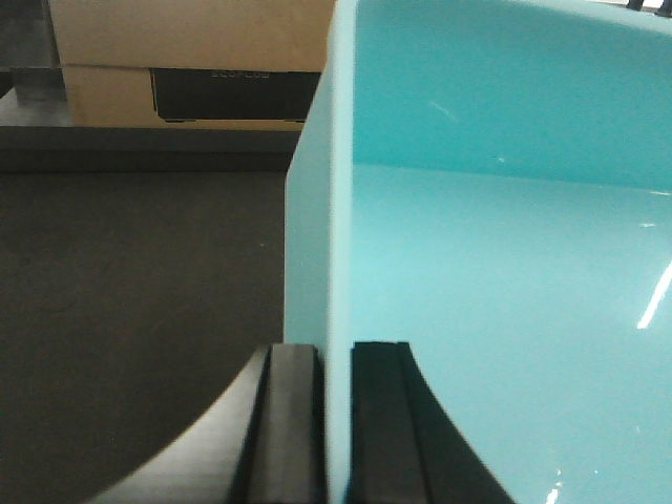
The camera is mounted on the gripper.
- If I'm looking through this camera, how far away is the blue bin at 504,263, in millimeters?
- 231 mm
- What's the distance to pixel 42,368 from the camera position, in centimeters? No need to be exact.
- 56 cm
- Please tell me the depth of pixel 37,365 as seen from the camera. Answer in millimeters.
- 564 mm
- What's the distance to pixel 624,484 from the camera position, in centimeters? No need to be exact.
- 20 cm
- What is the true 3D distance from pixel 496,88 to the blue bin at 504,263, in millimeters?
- 79 mm
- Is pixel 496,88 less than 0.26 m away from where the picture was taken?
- Yes
